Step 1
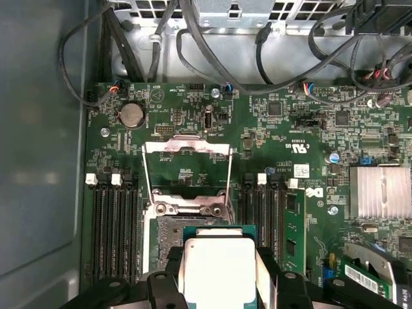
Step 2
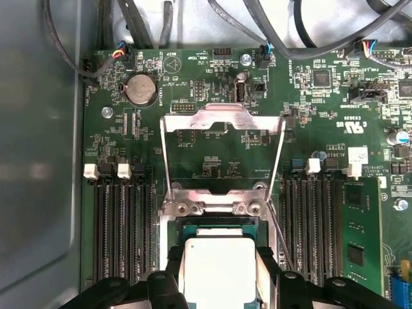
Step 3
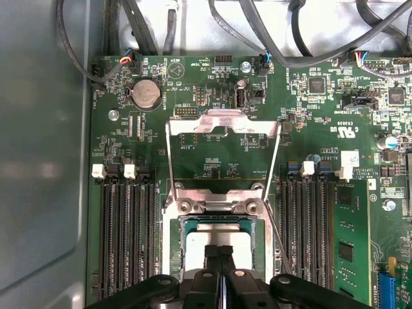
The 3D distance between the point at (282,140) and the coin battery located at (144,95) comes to 4 inches.
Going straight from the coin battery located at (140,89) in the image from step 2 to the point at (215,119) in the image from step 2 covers 3 inches.
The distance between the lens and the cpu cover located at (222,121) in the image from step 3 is 5 inches.
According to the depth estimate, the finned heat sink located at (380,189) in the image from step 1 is 8 inches from the camera.
